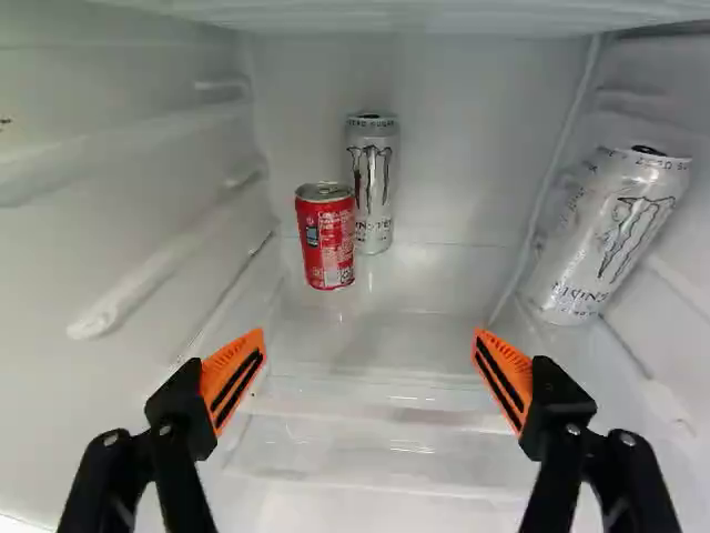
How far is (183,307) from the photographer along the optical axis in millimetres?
227

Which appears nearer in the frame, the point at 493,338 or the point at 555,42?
the point at 493,338

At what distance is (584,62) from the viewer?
25.9 centimetres

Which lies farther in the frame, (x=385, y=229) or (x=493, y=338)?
(x=385, y=229)

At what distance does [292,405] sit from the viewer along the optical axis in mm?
196

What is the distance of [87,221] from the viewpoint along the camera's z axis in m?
0.146

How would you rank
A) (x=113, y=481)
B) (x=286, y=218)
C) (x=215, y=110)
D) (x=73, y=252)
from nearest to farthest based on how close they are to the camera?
1. (x=113, y=481)
2. (x=73, y=252)
3. (x=215, y=110)
4. (x=286, y=218)

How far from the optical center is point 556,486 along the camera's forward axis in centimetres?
8.5

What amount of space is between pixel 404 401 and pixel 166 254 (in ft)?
1.106

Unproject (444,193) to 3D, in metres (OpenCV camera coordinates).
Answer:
(0.103, -0.111, 0.350)

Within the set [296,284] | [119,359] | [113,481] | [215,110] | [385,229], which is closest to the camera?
[113,481]

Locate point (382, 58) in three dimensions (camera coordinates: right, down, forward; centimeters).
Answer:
(1.7, -23.0, 27.5)

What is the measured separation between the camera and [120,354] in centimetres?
17.2

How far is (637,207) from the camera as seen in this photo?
175 millimetres

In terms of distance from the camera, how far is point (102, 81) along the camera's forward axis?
0.145 m

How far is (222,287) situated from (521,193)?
1.248 ft

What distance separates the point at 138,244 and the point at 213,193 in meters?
0.098

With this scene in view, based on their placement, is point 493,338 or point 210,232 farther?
point 210,232

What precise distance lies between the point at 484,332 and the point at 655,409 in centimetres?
15.8

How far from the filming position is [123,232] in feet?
0.556

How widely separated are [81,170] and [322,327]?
35.5 centimetres

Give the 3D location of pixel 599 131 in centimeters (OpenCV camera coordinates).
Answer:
(23.7, -14.9, 26.3)

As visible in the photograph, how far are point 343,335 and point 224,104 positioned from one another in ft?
1.122
